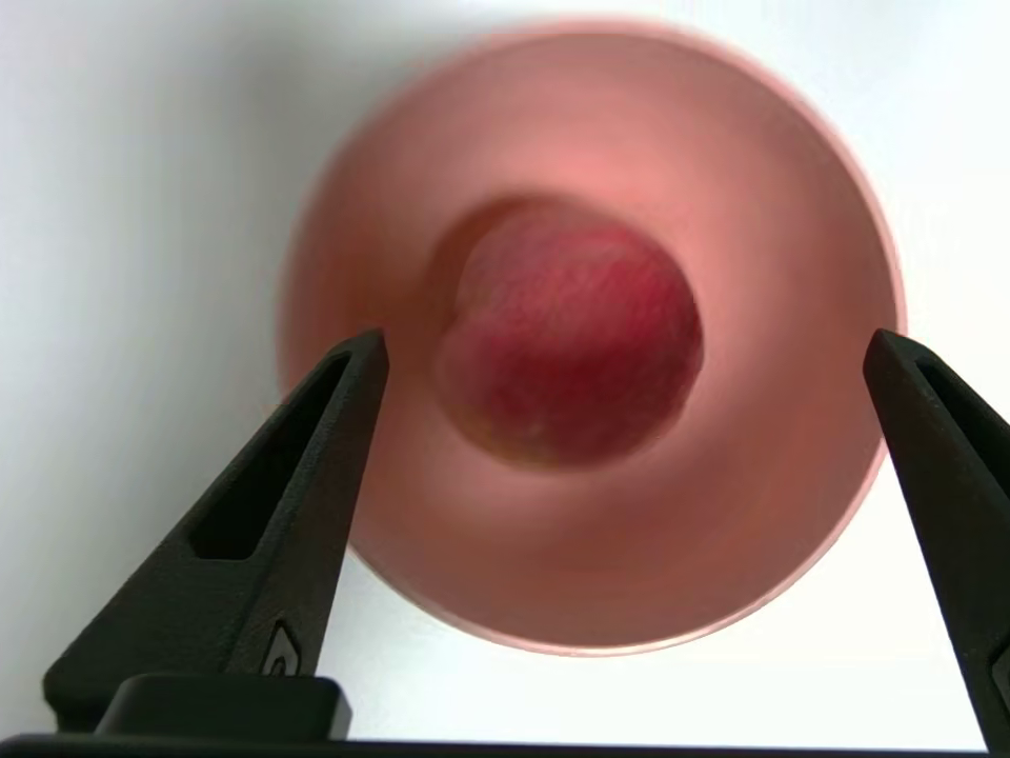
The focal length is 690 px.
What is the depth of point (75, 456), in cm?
21.9
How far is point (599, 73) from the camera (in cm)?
18.2
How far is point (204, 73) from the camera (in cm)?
22.0
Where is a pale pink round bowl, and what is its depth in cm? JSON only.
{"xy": [603, 561], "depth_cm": 19.3}
